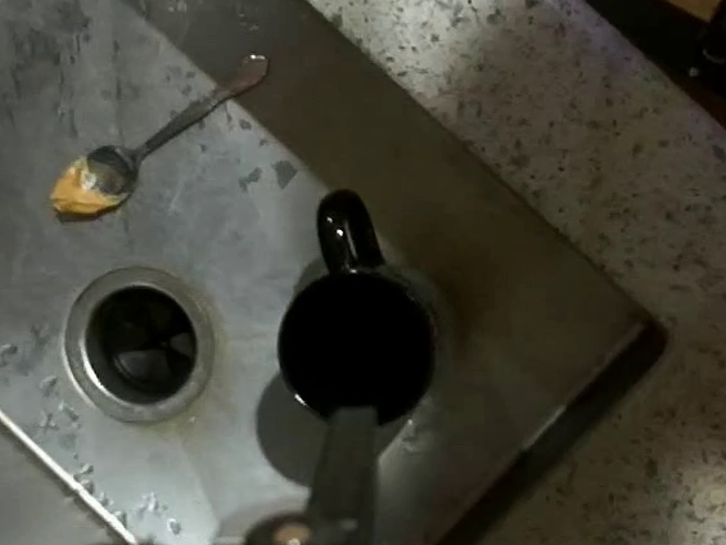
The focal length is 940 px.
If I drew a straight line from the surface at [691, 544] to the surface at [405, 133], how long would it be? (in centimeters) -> 33.1 cm.
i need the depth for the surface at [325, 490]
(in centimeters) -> 12.9 cm.
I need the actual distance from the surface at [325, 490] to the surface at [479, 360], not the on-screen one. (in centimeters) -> 52.6 cm.
